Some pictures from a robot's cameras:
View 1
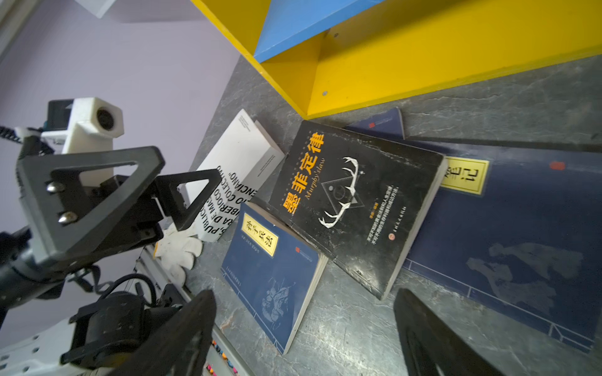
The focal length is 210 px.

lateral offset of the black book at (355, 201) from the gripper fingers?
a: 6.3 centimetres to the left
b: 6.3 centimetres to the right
b
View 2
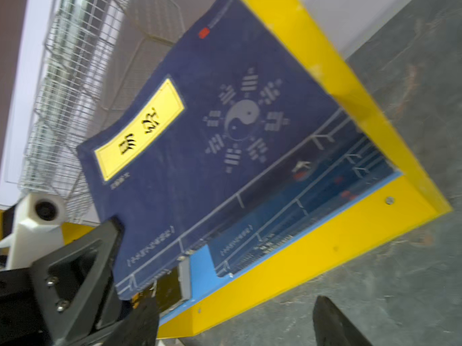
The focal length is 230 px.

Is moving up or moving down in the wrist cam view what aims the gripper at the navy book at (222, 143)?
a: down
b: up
b
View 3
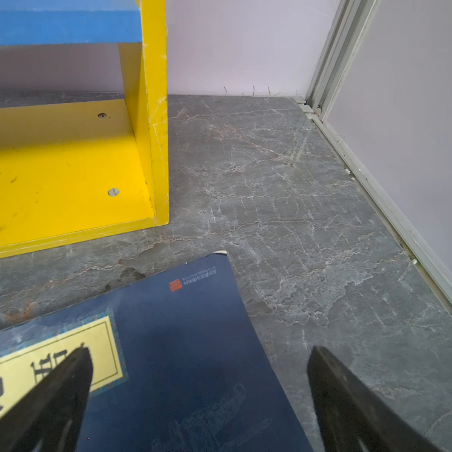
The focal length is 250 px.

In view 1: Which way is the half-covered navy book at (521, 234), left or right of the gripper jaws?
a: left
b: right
b
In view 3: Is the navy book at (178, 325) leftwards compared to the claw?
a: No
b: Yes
b
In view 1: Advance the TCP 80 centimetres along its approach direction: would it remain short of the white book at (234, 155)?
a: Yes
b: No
b
